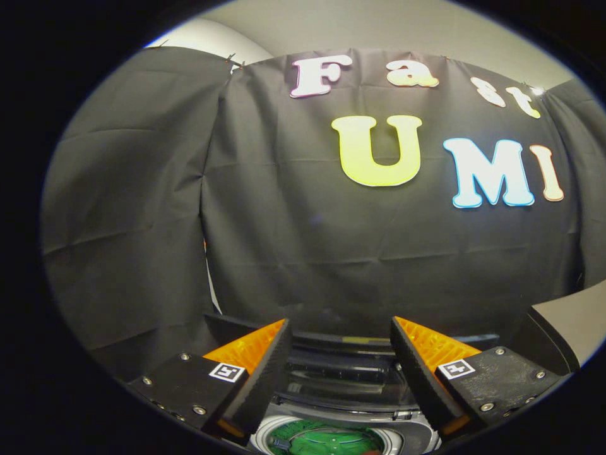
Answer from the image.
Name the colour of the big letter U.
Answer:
Yellow-green
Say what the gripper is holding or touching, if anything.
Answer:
The gripper is open and isn't holding anything between its fingers.
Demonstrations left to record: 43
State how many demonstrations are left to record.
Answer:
43 demonstrations
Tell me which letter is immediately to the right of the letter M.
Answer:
The letter I is immediately to the right of the M.
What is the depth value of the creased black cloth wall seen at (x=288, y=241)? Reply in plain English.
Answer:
Maybe 27.4 inches.
